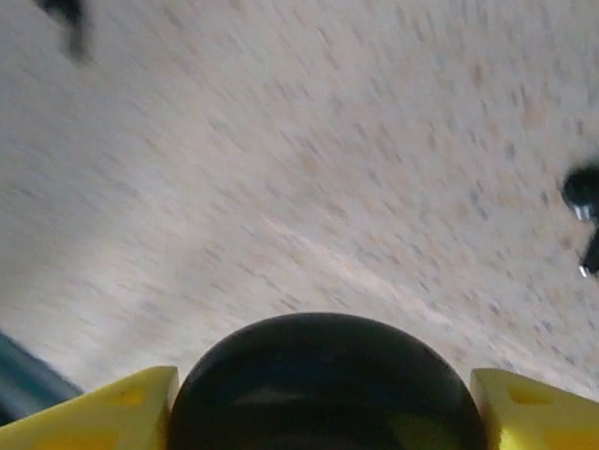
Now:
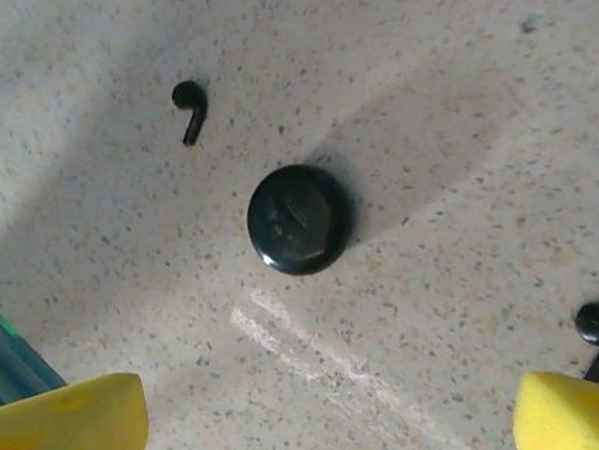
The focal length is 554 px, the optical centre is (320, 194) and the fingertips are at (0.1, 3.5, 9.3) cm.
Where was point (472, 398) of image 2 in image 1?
[451, 304]
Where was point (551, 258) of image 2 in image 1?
[522, 114]
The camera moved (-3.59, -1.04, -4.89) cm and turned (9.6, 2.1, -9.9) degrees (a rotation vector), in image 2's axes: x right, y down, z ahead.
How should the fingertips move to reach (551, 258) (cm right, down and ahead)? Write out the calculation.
Same point in image 1: (522, 114)
Lens distortion: small
Corrected for the turn = (522, 114) rotated by (-9.6, -2.1, 9.9) degrees = (501, 241)
Disparity in x = 501 − 551 = -50 px
Pixels from centre = 501 − 320 = 181 px
Depth = (focal length × move right − pixels from centre × move ahead) / disparity = (554 × (-3.59) − 181 × (-4.89)) / (-50) = (-1988.86 − (-885.09)) / (-50) = -1103.77 / (-50) = 22.1 cm
Right of the camera = (x − centre x) × depth / focal length = (551 − 320) × 22.1 / 554 = 9.2 cm
Down from the camera = (y − centre y) × depth / focal length = (258 − 194) × 22.1 / 554 = 2.6 cm
Offset = (right, down, depth) − fingertips = (9.2, 2.6, 22.1) − (0.1, 3.5, 9.3) = (9.1, -0.9, 12.8) cm
If I closed now, would that point be between the fingertips? no
